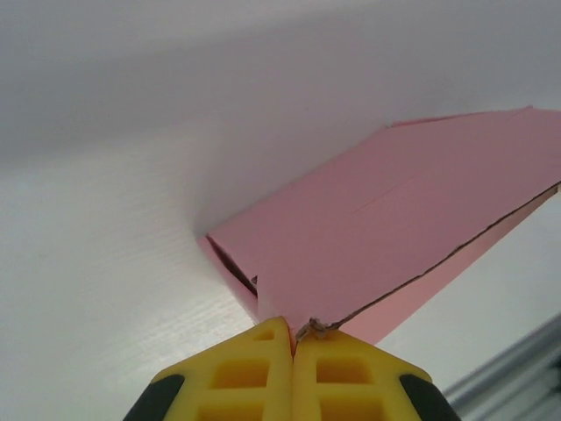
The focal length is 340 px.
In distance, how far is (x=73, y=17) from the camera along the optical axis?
6.61 inches

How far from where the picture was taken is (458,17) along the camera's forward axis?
253 millimetres

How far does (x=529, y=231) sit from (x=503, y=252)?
35 mm

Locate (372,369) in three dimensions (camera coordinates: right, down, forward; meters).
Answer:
(0.018, 0.031, 0.066)

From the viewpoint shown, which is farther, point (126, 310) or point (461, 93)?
point (461, 93)

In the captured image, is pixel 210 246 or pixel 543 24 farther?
pixel 543 24

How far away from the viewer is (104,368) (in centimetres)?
19.1

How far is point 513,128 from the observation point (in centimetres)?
13.8

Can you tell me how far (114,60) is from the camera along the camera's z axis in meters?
0.176

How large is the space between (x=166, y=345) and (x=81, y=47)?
16.7cm

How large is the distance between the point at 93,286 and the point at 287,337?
5.80 inches

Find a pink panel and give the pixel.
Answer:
(377, 228)

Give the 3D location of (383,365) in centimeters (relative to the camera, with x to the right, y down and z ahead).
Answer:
(2.0, 3.0, 6.6)

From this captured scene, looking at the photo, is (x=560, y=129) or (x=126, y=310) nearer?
(x=560, y=129)

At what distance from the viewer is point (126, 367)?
7.68 inches

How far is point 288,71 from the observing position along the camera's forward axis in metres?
0.211

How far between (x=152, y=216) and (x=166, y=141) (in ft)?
0.138

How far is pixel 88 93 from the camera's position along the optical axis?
0.174m
